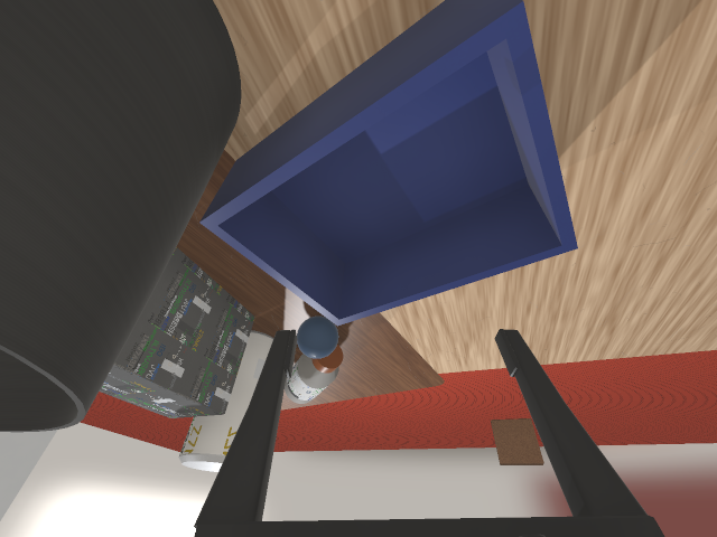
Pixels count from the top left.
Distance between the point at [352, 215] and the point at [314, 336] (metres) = 0.127
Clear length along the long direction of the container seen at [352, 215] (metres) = 0.131
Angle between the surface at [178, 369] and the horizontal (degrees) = 90
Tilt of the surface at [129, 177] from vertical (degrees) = 3
